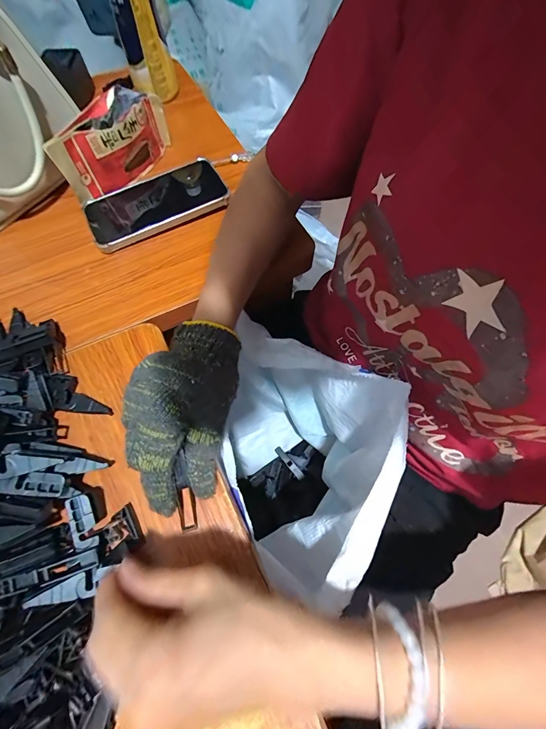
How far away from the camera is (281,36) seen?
69.0cm

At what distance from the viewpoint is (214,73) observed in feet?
2.88

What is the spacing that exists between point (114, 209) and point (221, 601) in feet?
1.49

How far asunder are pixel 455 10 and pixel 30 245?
436 mm

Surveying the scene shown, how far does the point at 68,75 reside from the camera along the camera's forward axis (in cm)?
47.9

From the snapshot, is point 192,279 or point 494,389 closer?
point 494,389

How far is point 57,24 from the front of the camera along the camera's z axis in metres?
1.07

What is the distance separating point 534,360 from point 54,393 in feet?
1.16

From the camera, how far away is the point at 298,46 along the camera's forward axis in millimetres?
735

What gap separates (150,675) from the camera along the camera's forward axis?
140mm

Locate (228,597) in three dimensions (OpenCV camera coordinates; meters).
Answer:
(-0.023, 0.122, 0.169)

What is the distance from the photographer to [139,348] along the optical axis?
32.5 cm

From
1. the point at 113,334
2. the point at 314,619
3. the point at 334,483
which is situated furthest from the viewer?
the point at 334,483

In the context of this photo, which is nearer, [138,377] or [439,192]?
[439,192]

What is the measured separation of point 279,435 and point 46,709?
1.288 ft

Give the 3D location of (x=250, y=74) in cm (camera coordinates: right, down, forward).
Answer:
(-5.9, -75.3, 83.8)

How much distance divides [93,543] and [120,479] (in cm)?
5.1

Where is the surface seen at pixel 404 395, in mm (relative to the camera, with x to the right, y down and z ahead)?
(112, 27, 275)

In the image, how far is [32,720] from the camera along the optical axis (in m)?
0.20

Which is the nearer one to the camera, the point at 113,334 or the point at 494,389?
the point at 494,389

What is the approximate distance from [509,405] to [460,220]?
11.5cm

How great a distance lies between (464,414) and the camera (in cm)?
26.0

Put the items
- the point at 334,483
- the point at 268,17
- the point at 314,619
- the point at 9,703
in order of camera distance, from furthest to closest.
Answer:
the point at 268,17
the point at 334,483
the point at 9,703
the point at 314,619
